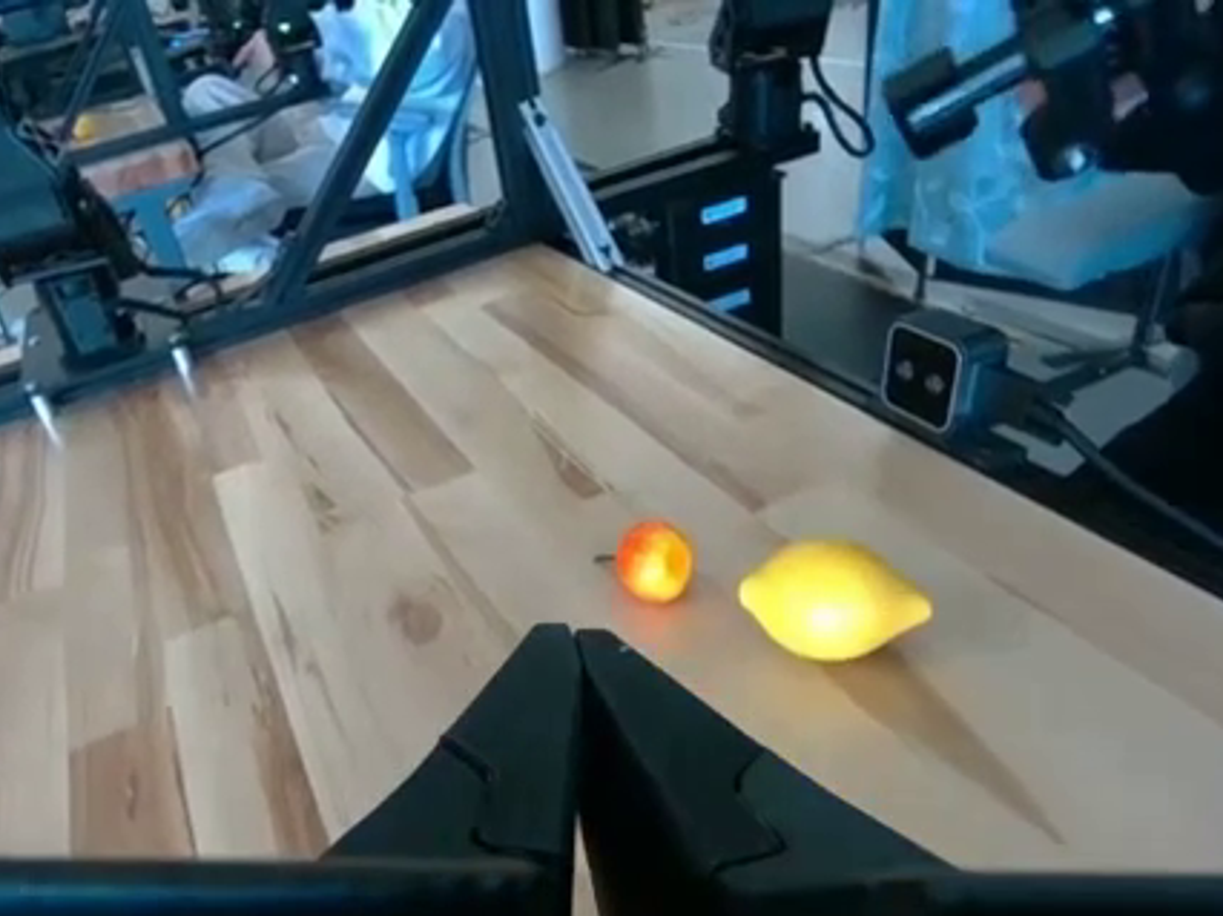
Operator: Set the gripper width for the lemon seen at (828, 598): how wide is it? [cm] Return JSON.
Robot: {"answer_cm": 4.7}
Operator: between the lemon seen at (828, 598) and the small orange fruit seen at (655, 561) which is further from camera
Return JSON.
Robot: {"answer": "small orange fruit"}
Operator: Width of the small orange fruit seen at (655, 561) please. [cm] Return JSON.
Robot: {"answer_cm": 3.0}
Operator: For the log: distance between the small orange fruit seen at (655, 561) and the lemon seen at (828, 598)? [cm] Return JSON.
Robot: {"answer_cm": 7.3}
